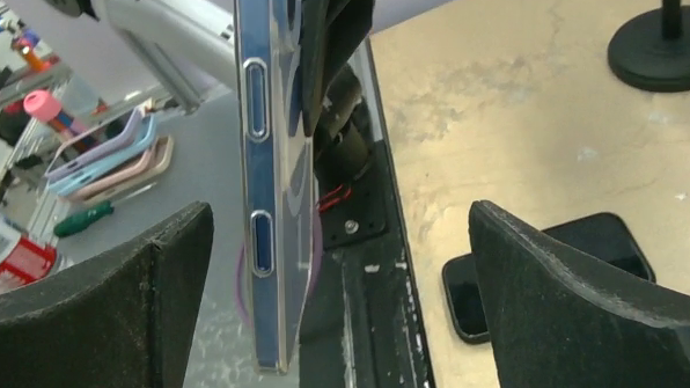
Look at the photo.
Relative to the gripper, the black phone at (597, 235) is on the right.
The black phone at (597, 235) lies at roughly 395 mm from the camera.
